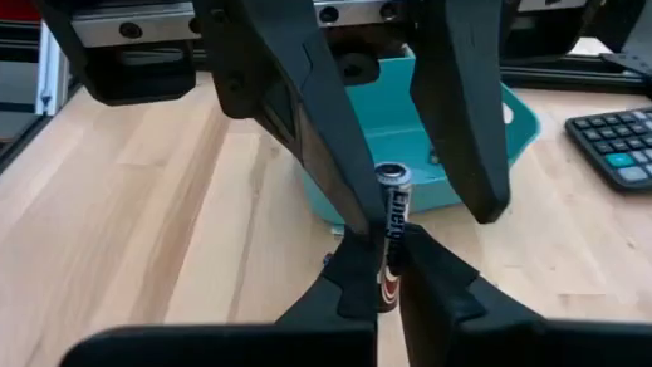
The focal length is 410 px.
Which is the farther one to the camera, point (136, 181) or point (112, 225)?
point (136, 181)

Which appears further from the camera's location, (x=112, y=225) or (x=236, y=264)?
(x=112, y=225)

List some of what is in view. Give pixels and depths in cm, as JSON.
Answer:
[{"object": "battery", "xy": [391, 214], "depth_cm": 9.8}]

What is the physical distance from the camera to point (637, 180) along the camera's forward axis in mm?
377

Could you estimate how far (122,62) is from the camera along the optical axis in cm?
14.6

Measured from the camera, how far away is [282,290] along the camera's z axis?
0.977ft

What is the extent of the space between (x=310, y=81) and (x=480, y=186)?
0.157 feet

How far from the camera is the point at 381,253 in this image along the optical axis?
3.50 inches

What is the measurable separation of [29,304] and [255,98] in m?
0.253

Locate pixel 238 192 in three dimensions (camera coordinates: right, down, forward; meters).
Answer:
(-0.078, 0.008, 0.369)

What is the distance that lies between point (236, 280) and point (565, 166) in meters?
0.348

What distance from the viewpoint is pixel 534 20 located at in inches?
6.13

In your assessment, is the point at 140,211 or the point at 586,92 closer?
the point at 140,211

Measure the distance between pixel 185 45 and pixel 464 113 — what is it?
0.323ft

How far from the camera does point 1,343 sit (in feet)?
0.871

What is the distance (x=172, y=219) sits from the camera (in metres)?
0.344

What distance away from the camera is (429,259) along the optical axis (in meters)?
0.083

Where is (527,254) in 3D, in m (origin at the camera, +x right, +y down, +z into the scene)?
(0.166, 0.059, 0.328)
